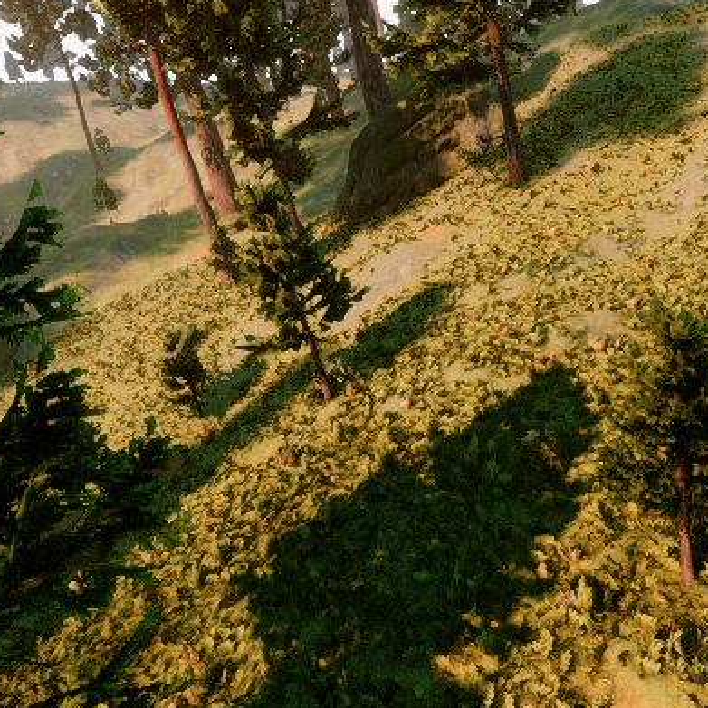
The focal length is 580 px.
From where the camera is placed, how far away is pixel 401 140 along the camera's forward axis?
29413 mm

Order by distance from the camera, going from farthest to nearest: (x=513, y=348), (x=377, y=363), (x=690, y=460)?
(x=377, y=363)
(x=513, y=348)
(x=690, y=460)

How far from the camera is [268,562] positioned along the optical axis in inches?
453

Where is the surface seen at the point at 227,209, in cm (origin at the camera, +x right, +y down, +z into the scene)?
(-887, -1047, 4192)

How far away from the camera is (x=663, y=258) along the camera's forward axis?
15.3 m

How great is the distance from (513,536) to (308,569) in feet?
12.4

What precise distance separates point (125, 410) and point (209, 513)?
11.6 m

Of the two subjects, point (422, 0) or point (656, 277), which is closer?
point (656, 277)

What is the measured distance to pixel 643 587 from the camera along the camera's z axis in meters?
7.04

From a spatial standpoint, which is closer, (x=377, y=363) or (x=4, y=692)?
(x=4, y=692)

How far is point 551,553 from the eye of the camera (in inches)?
317

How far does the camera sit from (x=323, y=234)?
3438 cm

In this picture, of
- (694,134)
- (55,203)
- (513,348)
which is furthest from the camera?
(55,203)

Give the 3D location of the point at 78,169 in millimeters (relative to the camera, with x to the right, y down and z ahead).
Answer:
(-31066, -21341, 68461)

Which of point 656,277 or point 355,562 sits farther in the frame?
point 656,277

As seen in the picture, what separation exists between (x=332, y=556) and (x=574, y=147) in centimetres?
2034

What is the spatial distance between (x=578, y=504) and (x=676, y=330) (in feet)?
12.5

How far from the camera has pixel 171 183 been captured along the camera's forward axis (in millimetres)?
58904

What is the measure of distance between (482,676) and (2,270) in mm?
6822

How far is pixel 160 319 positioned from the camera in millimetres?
32628

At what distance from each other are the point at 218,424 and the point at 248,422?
2787mm

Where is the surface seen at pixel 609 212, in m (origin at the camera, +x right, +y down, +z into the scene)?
(8.66, -4.79, 18.51)

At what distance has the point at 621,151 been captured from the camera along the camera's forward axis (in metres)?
21.3
